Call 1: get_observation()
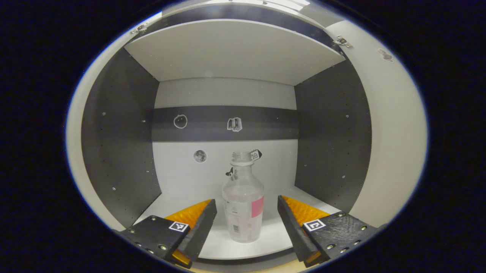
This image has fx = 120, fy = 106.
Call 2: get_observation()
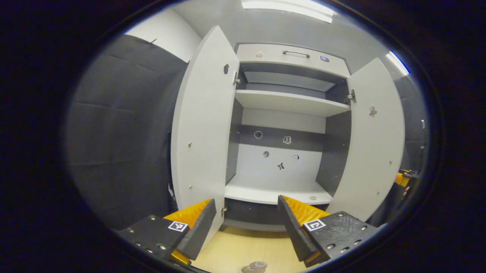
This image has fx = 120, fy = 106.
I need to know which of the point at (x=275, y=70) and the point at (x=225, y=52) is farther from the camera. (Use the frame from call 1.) The point at (x=275, y=70).
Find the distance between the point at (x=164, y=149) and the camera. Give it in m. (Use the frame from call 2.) Estimated at 0.888 meters.
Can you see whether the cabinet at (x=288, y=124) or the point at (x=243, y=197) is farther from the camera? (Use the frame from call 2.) Looks like the cabinet at (x=288, y=124).
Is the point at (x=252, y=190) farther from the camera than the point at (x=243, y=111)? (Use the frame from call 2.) nope
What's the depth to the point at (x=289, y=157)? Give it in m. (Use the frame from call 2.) Depth: 0.636 meters.
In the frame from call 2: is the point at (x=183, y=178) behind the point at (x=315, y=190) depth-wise nope
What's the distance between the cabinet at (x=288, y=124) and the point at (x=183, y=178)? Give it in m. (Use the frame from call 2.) Approximately 0.574 meters.
